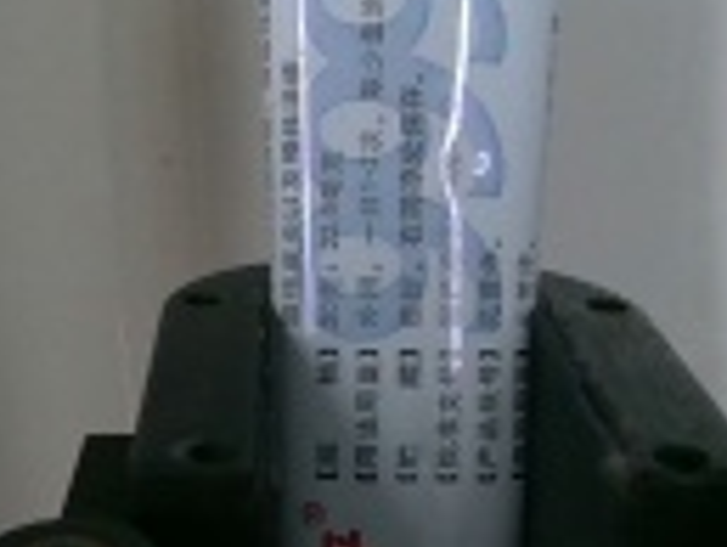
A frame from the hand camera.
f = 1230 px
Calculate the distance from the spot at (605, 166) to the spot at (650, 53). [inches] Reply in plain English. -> Somewhere around 0.7 inches.
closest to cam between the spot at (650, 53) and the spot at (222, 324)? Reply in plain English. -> It looks like the spot at (222, 324) is nearer.
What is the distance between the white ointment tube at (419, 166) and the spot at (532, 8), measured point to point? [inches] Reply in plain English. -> It comes to 0.5 inches.
